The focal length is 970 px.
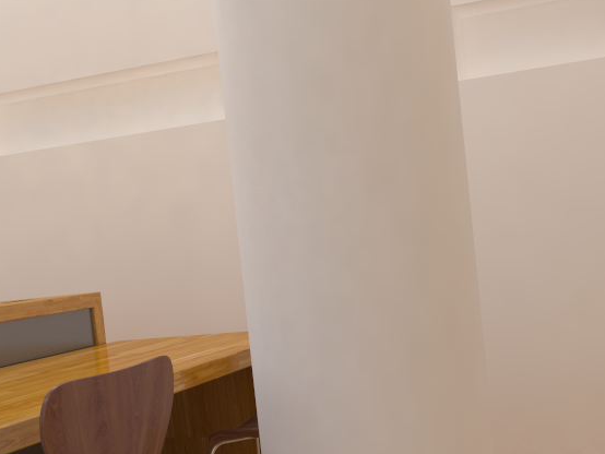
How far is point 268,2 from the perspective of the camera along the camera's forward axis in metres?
1.61

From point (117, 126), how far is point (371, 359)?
9.28 feet

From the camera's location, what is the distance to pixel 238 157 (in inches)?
66.8

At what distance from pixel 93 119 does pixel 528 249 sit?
6.46 feet

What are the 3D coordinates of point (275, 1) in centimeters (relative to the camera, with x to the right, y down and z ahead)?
(-4, -37, 161)

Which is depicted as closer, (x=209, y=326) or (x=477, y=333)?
(x=477, y=333)

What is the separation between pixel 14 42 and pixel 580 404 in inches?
105

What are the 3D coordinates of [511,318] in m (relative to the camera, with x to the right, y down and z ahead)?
(0.73, 0.32, 3.36)

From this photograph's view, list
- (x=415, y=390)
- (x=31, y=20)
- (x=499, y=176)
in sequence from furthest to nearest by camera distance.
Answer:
(x=31, y=20) > (x=499, y=176) > (x=415, y=390)

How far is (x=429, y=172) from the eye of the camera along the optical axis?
1.62 m

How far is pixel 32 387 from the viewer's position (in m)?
2.19

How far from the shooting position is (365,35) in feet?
5.20

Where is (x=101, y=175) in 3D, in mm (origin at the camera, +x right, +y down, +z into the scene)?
(-816, -209, 3950)

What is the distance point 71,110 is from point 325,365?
2.96 m

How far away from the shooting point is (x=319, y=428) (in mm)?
1592

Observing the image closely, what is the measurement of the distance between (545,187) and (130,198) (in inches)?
64.1

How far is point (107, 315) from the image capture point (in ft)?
13.0

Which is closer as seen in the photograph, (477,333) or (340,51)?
(340,51)

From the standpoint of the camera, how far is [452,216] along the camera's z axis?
165cm

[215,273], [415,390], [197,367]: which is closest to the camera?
[415,390]

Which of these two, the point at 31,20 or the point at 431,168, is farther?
the point at 31,20

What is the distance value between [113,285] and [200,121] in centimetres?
76

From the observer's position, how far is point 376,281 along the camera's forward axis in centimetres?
157
